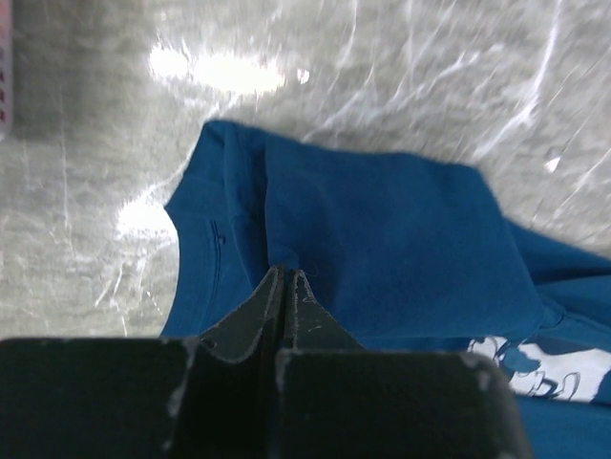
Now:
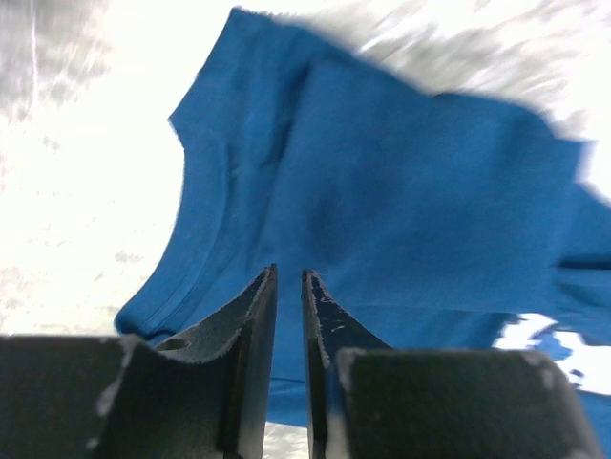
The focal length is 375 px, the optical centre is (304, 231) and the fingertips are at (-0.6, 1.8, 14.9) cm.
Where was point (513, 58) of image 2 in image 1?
[420, 130]
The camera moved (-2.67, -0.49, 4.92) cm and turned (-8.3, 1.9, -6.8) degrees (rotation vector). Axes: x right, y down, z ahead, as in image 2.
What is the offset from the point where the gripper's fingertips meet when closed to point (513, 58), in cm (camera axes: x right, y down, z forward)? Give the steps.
Match in image 1: (420, 130)
Lens distortion: small
With the camera's turn undone = (420, 130) rotated by (8.3, -1.9, 6.8) degrees = (427, 85)
Disparity in x = 427 - 513 = -86 px
Pixels from centre = 427 - 304 = 123 px
Depth = (focal length · move right - pixels from centre · move ahead) / disparity = (375 · (-2.67) - 123 · 4.92) / (-86) = (-1001.25 - 605.16) / (-86) = -1606.41 / (-86) = 18.7 cm
Right of the camera ≈ 10.6 cm
Down from the camera ≈ -8.7 cm
From the fingertips = (right, down, depth) - fingertips = (10.6, -8.7, 18.7) - (-0.6, 1.8, 14.9) = (11.2, -10.5, 3.8) cm
Between the fingers? no
